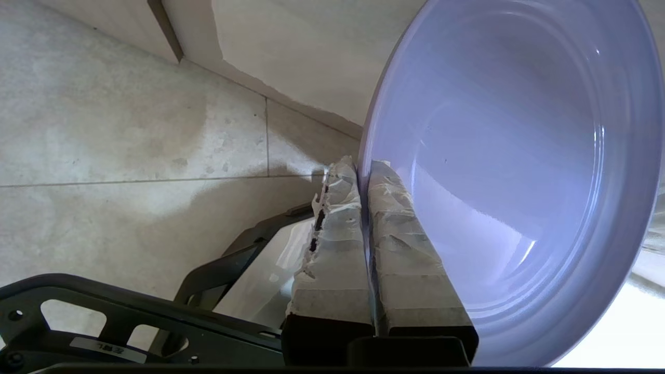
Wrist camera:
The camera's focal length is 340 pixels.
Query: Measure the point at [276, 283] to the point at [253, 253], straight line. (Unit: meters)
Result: 0.052 meters.
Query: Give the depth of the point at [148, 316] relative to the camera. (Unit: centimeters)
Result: 21.0 centimeters.
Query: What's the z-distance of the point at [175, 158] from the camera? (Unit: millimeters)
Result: 614 millimeters.
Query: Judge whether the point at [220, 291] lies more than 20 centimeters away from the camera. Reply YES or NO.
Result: YES.
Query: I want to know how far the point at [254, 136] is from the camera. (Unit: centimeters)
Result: 65.3 centimeters.
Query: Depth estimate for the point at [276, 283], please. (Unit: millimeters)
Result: 459 millimeters.
